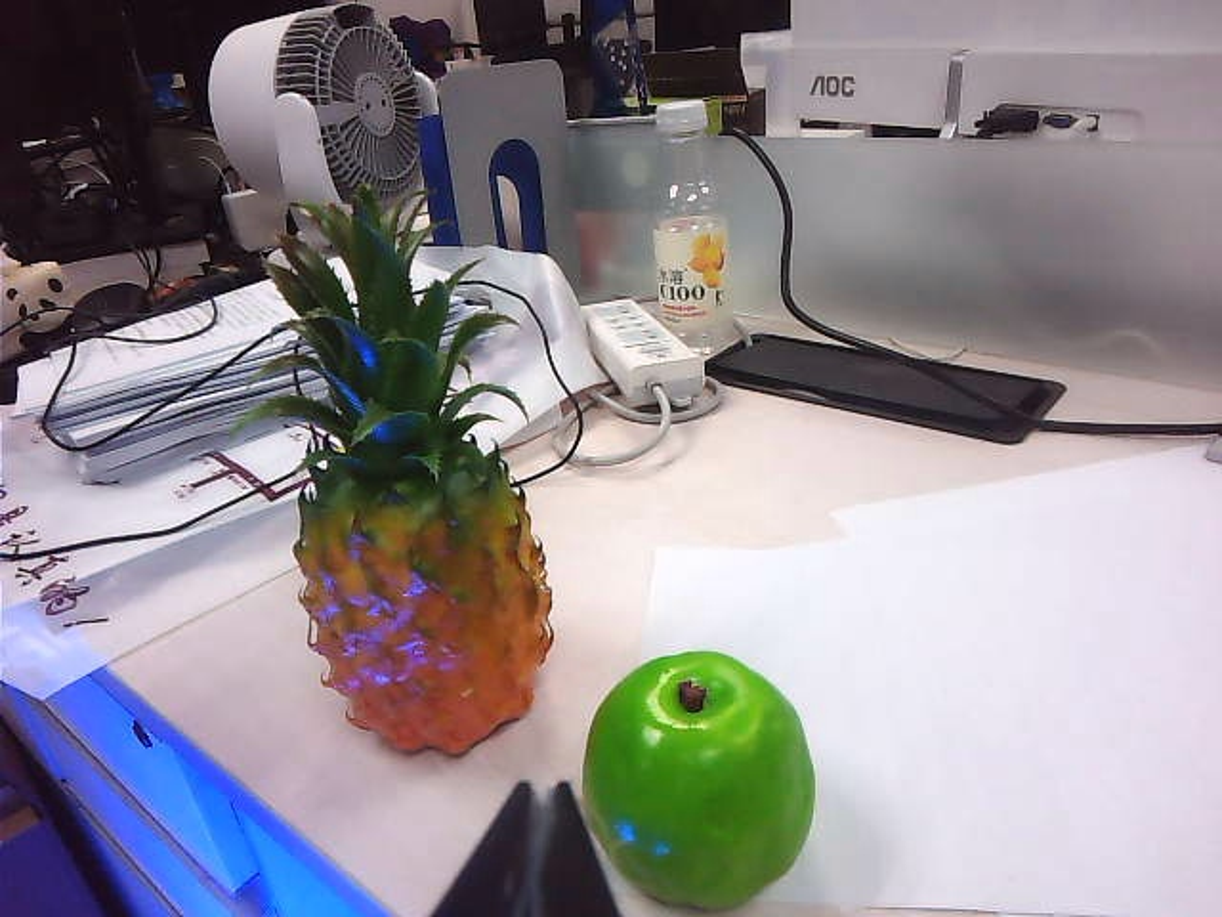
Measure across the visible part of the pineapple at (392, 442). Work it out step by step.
Actual size ~ 21.5 cm
Edge pixels: (357, 194), (436, 747)
Apparent size = sqrt((436 - 357)**2 + (747 - 194)**2) = 559 px
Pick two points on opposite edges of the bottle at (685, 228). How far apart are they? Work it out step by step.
Actual size ~ 5.7 cm
Edge pixels: (655, 231), (724, 225)
Apparent size = sqrt((724 - 655)**2 + (231 - 225)**2) = 69 px
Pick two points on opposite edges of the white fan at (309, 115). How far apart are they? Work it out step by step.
Actual size ~ 23.1 cm
Edge pixels: (222, 143), (426, 78)
Apparent size = sqrt((426 - 222)**2 + (143 - 78)**2) = 214 px
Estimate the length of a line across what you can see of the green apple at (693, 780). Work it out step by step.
Actual size ~ 7.6 cm
Edge pixels: (583, 780), (814, 780)
Apparent size = 814 - 583 = 231 px
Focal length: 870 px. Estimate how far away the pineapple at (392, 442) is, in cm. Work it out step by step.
Distance = focal length * actual size / apparent size = 870 * 21.5 / 559 = 33.5 cm
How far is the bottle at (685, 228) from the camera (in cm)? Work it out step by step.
Distance = focal length * actual size / apparent size = 870 * 5.7 / 69 = 71.9 cm
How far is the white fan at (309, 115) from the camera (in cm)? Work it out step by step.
Distance = focal length * actual size / apparent size = 870 * 23.1 / 214 = 93.9 cm
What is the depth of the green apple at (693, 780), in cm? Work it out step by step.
Distance = focal length * actual size / apparent size = 870 * 7.6 / 231 = 28.6 cm
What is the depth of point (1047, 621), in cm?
40.6
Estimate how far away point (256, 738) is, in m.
0.388
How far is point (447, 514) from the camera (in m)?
0.318
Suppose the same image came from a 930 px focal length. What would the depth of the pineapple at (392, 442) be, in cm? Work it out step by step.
Distance = focal length * actual size / apparent size = 930 * 21.5 / 559 = 35.8 cm
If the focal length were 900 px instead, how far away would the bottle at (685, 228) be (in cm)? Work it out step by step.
Distance = focal length * actual size / apparent size = 900 * 5.7 / 69 = 74.3 cm
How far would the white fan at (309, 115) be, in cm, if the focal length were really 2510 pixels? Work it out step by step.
Distance = focal length * actual size / apparent size = 2510 * 23.1 / 214 = 270.9 cm
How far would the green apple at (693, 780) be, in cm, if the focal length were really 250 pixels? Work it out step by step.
Distance = focal length * actual size / apparent size = 250 * 7.6 / 231 = 8.2 cm
